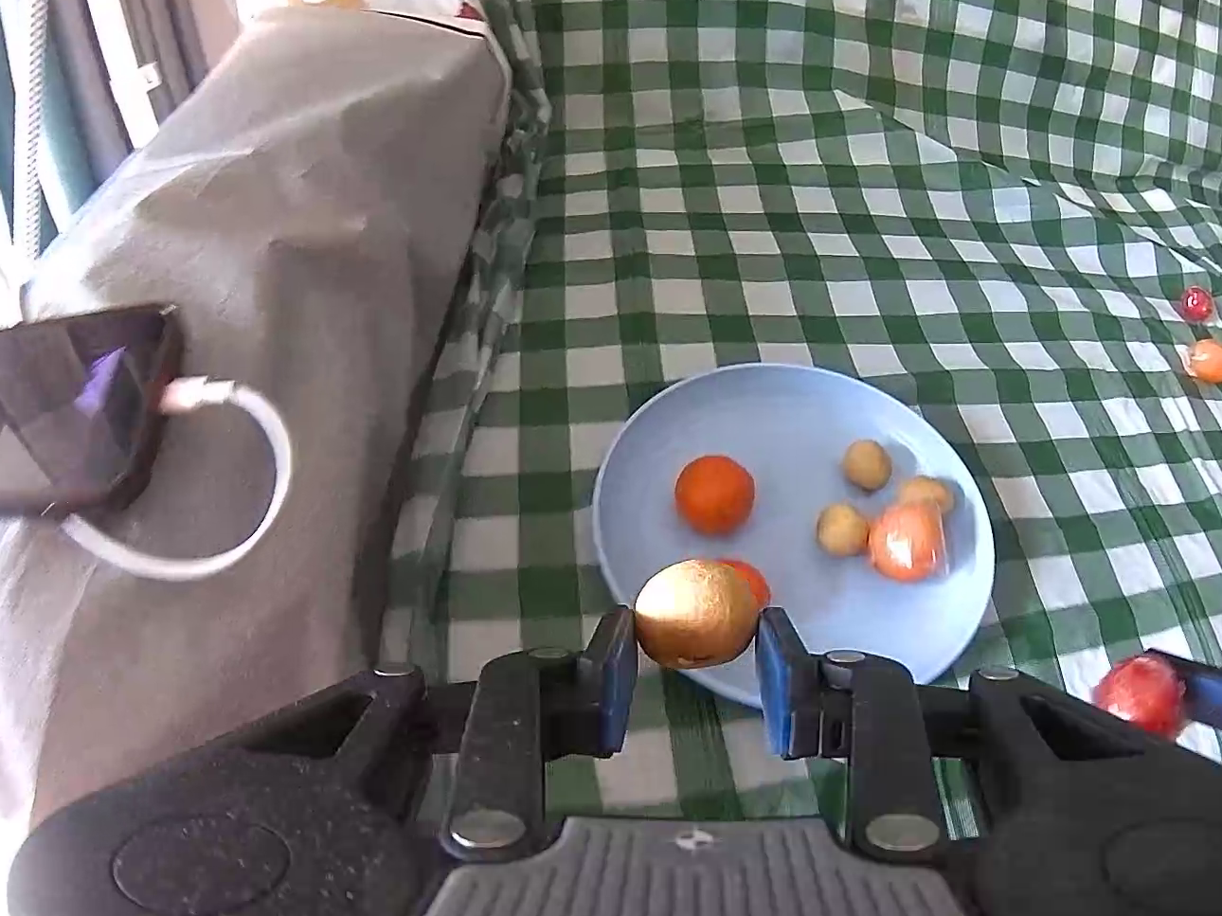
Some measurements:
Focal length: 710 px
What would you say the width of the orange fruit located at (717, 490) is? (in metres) 0.038 m
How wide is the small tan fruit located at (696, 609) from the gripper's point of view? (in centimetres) 2.4 cm
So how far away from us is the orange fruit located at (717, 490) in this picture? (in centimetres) 33.1 cm
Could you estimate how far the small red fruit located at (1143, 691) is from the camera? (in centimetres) 15.7 cm
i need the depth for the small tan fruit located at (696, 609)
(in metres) 0.133 m
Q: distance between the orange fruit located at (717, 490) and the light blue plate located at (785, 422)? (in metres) 0.077 m
